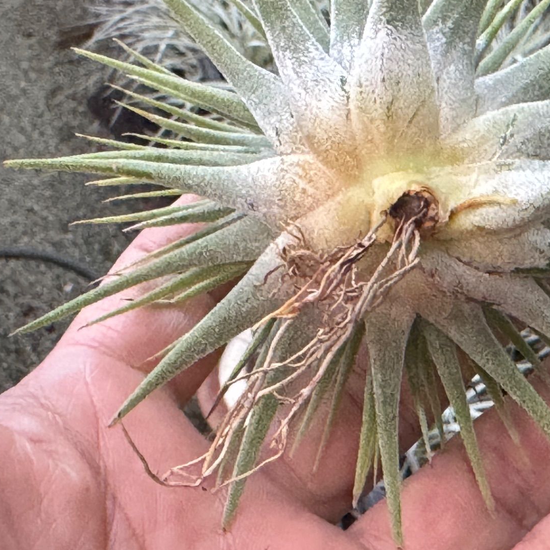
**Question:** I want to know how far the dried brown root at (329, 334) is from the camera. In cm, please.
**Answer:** 20.7

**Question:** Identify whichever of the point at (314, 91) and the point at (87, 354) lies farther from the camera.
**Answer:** point at (87, 354)

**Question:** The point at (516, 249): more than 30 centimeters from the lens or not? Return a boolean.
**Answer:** False

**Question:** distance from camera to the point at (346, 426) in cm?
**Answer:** 25.2

